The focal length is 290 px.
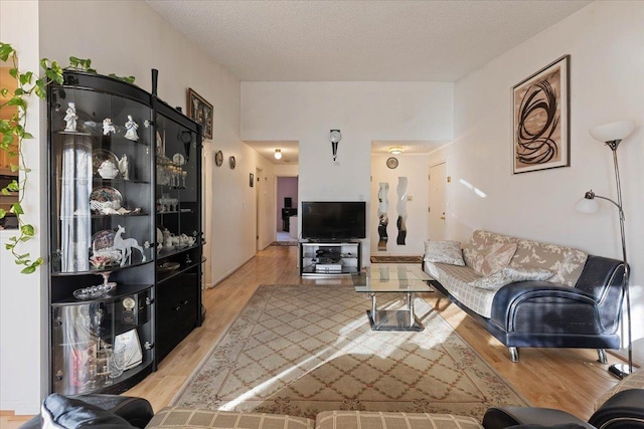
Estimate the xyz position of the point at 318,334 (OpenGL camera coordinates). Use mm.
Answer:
(-33, -1130, -2766)

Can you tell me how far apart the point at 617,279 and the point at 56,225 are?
3910 mm

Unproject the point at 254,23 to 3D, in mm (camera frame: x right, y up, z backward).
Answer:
(-772, 2172, -3328)

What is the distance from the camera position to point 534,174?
11.0ft

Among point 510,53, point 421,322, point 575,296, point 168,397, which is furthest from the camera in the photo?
point 510,53

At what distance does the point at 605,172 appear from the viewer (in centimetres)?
259

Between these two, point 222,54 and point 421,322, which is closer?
point 421,322

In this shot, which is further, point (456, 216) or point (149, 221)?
point (456, 216)

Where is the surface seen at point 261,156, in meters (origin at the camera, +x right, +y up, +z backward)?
(-1.50, 1.43, -7.20)

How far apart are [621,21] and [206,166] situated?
180 inches

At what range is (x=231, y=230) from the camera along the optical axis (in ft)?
16.5

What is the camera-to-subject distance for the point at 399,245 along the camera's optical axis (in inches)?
265

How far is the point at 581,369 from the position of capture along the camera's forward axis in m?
2.23

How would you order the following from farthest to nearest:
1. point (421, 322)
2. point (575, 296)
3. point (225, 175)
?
point (225, 175)
point (421, 322)
point (575, 296)

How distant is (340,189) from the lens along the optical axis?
17.4 feet

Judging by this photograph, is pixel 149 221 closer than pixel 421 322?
Yes

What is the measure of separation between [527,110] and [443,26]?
1396 mm

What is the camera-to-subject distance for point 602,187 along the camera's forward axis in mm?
2611

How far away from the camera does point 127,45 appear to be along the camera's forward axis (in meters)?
2.61

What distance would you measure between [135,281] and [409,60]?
14.4ft

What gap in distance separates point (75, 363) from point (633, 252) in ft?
13.5

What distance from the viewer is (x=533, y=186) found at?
3369mm

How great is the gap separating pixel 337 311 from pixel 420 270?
118cm
